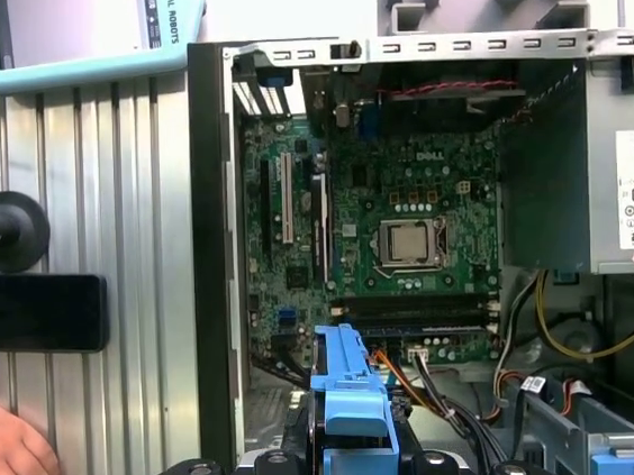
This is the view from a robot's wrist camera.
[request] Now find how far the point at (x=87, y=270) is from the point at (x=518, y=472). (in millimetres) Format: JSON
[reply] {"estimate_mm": 453}
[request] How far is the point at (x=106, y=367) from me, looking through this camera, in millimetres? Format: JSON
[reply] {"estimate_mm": 454}
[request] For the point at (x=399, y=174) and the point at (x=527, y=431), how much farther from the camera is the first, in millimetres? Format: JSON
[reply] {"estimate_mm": 69}
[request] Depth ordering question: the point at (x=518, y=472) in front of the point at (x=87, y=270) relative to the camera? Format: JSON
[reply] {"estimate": true}
